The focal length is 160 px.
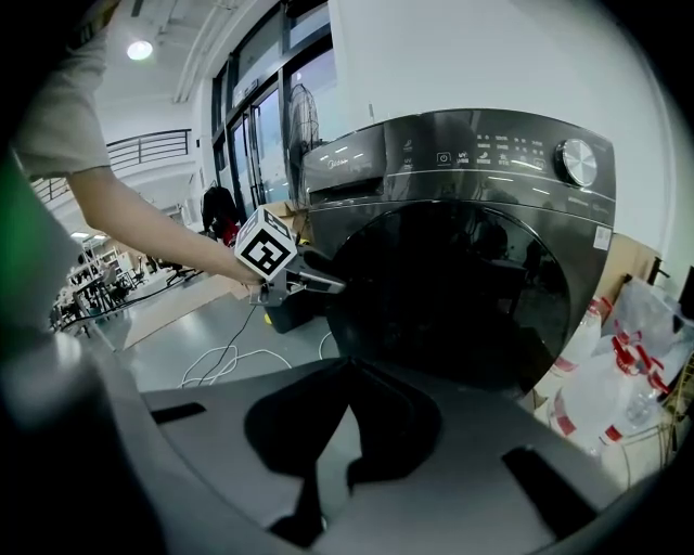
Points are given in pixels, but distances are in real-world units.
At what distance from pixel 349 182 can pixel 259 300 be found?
0.28m

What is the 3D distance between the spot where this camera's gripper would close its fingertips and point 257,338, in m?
1.13

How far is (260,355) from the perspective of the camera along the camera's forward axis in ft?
2.85

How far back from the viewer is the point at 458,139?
0.16m

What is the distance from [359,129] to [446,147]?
0.494 ft

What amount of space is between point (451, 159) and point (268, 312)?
1084 millimetres

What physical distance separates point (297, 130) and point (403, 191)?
101.4 centimetres

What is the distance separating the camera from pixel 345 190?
0.30 metres

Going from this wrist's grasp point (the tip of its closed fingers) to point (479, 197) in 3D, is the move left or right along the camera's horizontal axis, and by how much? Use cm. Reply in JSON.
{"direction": "right", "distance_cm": 18.5}

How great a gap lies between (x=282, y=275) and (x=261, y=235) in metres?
0.07

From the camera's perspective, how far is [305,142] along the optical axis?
79.2 cm

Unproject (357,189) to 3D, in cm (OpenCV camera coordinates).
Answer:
(1.6, -16.2, 28.0)

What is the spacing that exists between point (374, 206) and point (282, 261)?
17.9 centimetres

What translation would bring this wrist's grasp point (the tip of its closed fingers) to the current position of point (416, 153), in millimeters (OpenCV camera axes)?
(107, -234, 89)

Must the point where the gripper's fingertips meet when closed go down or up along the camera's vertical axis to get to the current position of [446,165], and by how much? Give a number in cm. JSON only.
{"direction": "up", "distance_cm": 20.8}

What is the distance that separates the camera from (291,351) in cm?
89.1

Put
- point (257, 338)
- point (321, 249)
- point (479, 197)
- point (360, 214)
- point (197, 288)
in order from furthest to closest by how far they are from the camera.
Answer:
1. point (197, 288)
2. point (257, 338)
3. point (321, 249)
4. point (360, 214)
5. point (479, 197)

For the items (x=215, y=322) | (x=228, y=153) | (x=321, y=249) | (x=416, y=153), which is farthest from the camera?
(x=228, y=153)

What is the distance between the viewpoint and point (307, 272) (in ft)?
0.88

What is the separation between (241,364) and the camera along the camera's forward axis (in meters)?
0.80

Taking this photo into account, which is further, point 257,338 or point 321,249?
point 257,338

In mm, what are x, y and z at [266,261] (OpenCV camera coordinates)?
(-119, -22, 222)

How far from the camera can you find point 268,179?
194.9 cm

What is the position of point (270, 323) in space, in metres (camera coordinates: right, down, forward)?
(-0.554, 0.330, 1.082)

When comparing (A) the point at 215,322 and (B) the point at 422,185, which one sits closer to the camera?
(B) the point at 422,185

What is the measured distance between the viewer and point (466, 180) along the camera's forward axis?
17.5cm

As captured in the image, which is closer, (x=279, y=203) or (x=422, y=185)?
(x=422, y=185)
